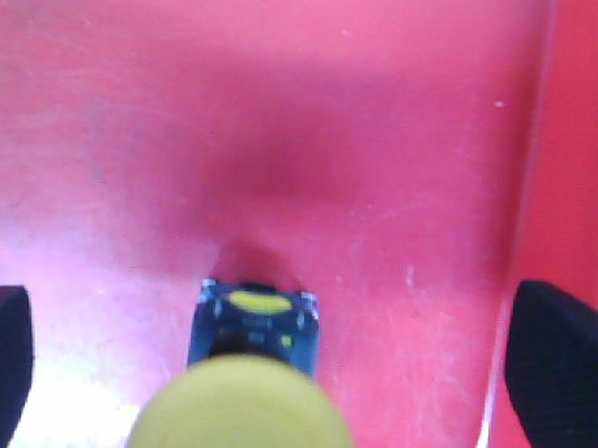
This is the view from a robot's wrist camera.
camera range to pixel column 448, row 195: 0.191 metres
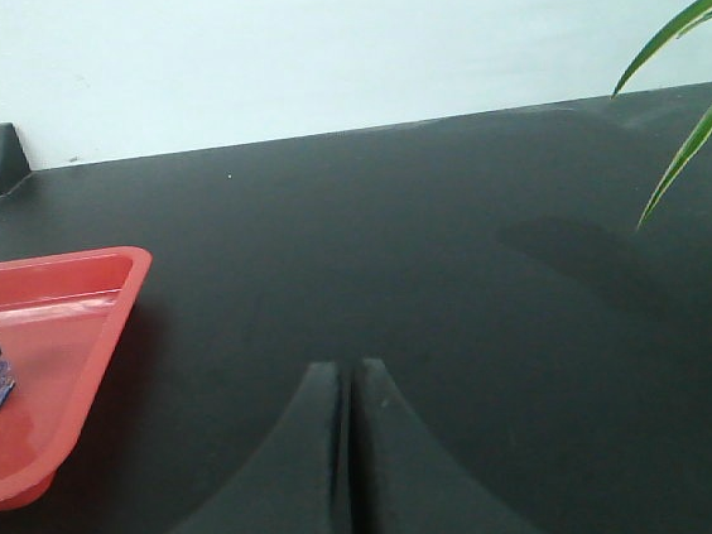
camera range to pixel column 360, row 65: 0.819 metres
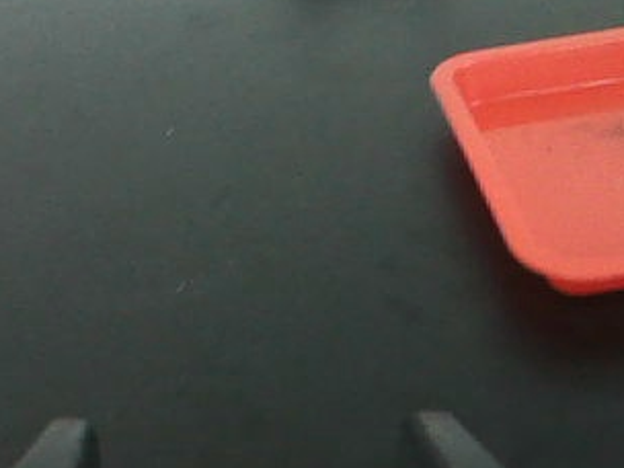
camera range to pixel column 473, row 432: 0.476 metres
